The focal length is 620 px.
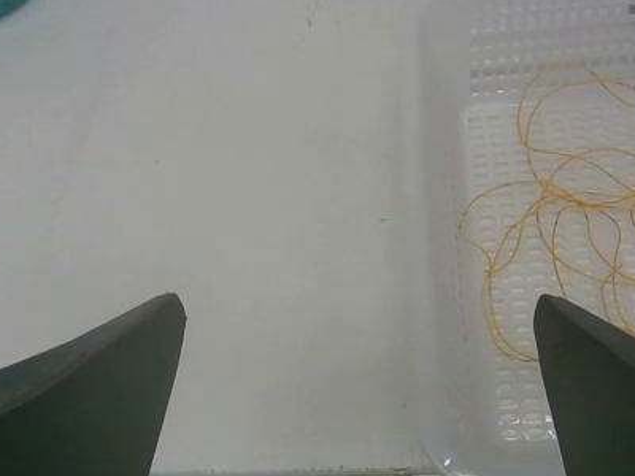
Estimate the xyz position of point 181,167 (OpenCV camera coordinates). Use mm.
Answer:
(-117, -62, 548)

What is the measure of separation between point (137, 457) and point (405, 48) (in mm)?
361

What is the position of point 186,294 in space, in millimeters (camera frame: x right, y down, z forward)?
(-100, 43, 483)

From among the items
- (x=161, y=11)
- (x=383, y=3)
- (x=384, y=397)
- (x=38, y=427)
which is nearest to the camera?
(x=38, y=427)

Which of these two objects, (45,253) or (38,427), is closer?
(38,427)

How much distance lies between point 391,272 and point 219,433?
16.4 cm

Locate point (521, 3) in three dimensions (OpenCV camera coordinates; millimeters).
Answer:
(151, -173, 445)

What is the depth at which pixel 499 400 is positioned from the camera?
0.389m

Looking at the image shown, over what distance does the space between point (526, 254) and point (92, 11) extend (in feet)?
1.767

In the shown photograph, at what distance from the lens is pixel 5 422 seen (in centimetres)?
7.7

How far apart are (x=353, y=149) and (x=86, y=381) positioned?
0.435 m

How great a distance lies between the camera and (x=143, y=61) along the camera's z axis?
2.068ft

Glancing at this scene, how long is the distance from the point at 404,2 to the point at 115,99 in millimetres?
296

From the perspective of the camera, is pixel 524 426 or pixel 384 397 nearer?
pixel 524 426

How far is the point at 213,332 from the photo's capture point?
461 mm

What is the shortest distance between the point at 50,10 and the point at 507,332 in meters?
0.611

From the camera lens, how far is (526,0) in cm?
44.3

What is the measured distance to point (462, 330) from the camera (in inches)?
16.24

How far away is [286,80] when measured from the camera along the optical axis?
57.5 centimetres

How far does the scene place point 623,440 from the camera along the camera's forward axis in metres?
0.091

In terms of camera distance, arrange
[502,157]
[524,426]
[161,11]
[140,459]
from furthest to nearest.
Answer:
[161,11] → [502,157] → [524,426] → [140,459]

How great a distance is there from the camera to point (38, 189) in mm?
571

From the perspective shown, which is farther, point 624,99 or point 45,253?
point 45,253
